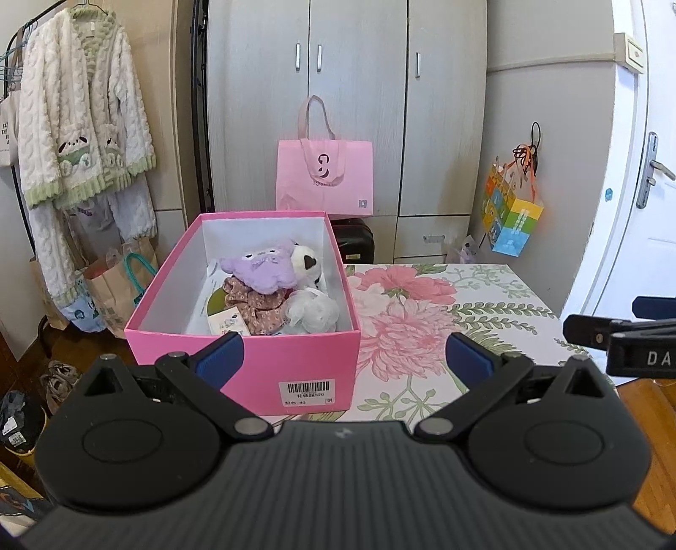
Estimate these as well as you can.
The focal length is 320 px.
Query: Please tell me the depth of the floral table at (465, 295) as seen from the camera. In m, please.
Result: 0.487
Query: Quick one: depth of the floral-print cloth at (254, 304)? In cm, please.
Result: 36.8
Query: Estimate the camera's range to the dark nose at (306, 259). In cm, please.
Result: 43.3
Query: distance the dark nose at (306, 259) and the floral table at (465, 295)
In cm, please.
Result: 26.3
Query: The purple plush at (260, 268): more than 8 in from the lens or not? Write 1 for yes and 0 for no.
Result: 1
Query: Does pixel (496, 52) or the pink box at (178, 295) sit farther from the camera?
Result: pixel (496, 52)
